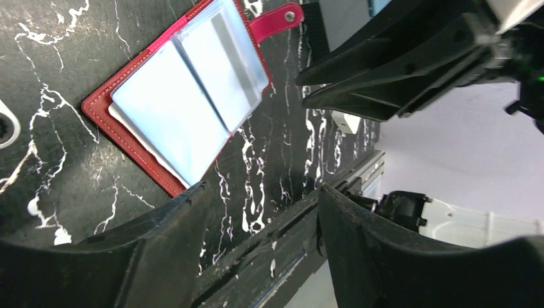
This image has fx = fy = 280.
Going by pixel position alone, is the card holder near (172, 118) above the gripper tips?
Yes
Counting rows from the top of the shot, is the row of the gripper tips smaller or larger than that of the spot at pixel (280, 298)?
Smaller
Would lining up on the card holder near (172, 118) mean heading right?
No
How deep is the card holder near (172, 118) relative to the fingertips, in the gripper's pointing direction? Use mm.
67 mm
